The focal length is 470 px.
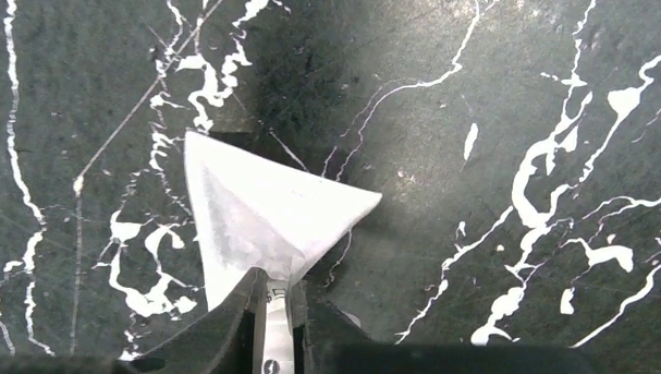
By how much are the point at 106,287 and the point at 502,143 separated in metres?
0.14

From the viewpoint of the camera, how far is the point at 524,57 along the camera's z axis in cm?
12.3

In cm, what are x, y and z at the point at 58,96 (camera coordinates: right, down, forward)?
(-7.5, -2.5, 12.8)

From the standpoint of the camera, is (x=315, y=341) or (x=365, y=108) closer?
(x=315, y=341)

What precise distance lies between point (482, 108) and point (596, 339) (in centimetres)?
9.7

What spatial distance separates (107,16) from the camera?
11.9cm

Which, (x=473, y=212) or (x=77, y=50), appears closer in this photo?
(x=77, y=50)

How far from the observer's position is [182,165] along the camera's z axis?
5.38 inches

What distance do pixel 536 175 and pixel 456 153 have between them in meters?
0.02

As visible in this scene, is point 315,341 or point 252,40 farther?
point 252,40

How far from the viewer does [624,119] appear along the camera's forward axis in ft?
0.43

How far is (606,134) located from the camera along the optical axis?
5.19 inches

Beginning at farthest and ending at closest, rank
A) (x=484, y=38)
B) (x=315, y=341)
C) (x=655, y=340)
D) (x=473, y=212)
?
1. (x=655, y=340)
2. (x=473, y=212)
3. (x=484, y=38)
4. (x=315, y=341)

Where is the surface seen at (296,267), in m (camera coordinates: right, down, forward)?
(-0.011, 0.026, 0.152)

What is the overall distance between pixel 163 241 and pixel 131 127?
3.9 cm

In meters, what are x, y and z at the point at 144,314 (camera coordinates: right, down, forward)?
(-0.067, 0.046, 0.163)

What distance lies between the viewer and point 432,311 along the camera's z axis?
0.527 feet

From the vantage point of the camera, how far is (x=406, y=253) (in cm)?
15.0

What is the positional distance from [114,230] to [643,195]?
160 mm

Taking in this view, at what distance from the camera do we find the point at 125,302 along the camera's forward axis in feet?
0.53

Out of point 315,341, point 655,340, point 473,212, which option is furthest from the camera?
point 655,340

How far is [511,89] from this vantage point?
127mm

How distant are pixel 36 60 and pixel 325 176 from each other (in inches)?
3.31
